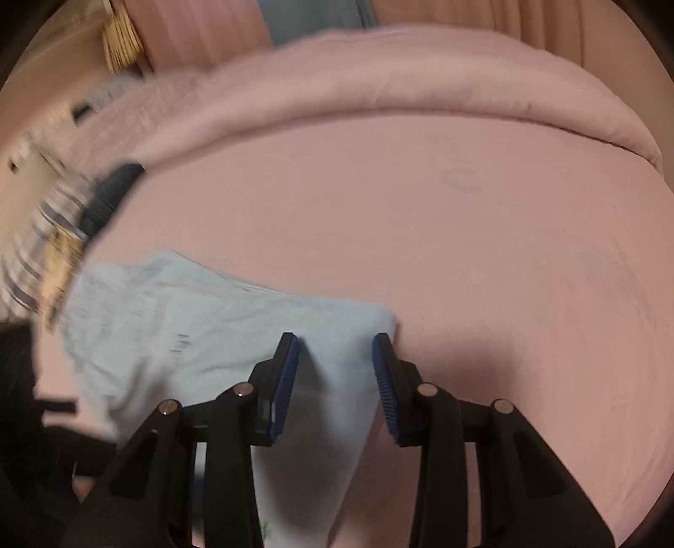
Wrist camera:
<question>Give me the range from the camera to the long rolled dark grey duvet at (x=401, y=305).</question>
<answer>There isn't a long rolled dark grey duvet in this view.</answer>
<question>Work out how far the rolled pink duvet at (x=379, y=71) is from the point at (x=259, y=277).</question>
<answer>about 0.349 metres</answer>
